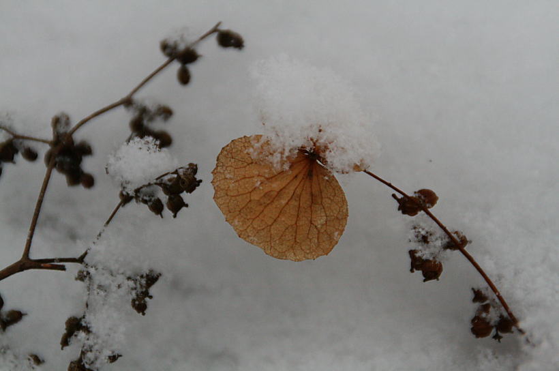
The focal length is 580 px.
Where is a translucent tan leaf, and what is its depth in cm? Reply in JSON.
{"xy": [279, 200], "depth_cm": 8.0}
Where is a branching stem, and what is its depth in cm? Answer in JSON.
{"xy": [459, 246], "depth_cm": 8.1}
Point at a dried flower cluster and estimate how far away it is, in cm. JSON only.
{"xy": [192, 53], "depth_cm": 8.7}
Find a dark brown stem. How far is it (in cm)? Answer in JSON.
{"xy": [82, 124], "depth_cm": 8.3}
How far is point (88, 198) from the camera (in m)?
0.091
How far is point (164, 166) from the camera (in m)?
0.086
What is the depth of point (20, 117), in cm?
8.9
